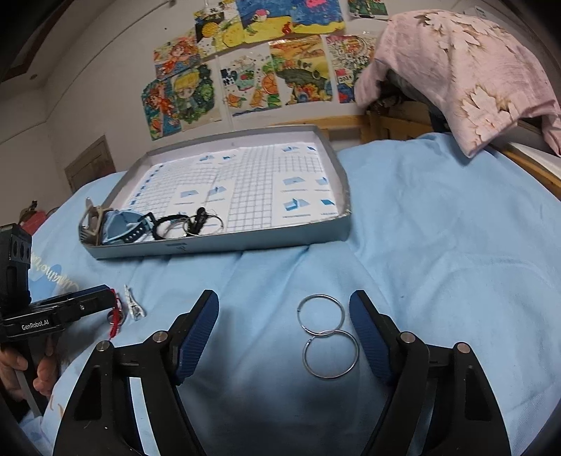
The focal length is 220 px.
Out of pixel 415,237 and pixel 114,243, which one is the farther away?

pixel 114,243

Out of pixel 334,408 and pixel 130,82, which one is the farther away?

pixel 130,82

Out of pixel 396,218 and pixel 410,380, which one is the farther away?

pixel 396,218

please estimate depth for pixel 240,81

86.3 centimetres

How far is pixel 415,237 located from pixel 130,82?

161.6 centimetres

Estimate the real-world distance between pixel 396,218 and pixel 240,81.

107.3 centimetres

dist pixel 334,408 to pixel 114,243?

27.3 centimetres

